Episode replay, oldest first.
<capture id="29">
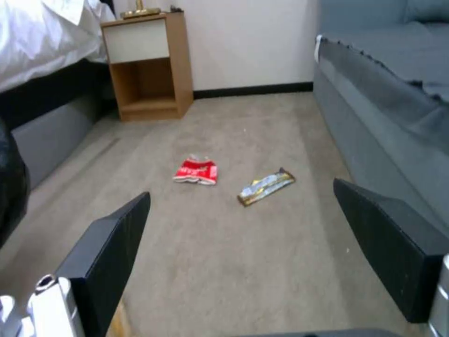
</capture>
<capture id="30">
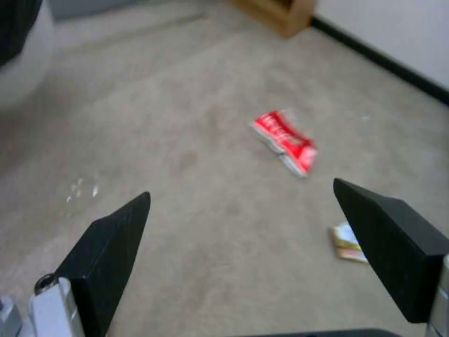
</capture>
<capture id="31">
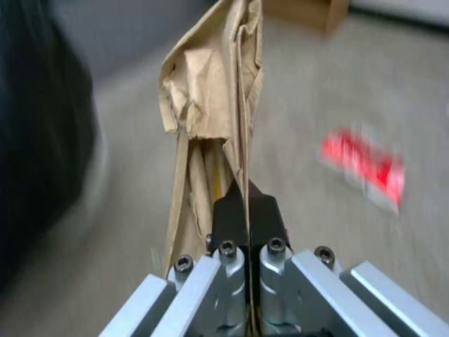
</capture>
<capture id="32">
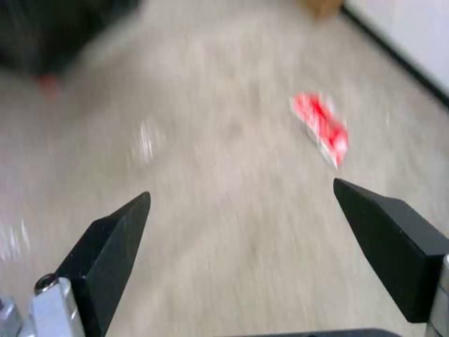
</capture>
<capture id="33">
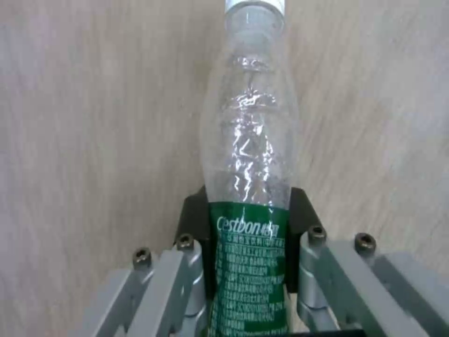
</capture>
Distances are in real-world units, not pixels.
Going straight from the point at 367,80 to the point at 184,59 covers 0.153 metres.
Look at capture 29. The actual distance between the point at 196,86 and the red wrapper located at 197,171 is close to 0.890 metres.
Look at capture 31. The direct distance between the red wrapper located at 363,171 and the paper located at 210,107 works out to 0.455 metres.
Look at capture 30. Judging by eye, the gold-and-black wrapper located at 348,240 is 0.453 metres from the camera.
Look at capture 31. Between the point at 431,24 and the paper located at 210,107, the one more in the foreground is the paper located at 210,107.
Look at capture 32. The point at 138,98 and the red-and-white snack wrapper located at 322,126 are 0.435 metres apart.
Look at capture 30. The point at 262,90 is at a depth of 0.721 metres.
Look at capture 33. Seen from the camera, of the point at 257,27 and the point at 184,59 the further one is the point at 184,59.
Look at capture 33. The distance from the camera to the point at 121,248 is 0.133 metres.
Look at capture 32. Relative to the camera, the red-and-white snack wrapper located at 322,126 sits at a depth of 0.580 metres.
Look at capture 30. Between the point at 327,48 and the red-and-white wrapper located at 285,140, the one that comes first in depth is the red-and-white wrapper located at 285,140.
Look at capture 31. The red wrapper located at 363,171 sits 0.471 metres from the camera.
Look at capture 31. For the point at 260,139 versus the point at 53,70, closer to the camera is the point at 53,70.
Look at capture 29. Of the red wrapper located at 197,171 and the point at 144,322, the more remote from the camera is the red wrapper located at 197,171.
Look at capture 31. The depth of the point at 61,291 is 0.336 metres.
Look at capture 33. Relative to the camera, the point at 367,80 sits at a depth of 0.194 metres.
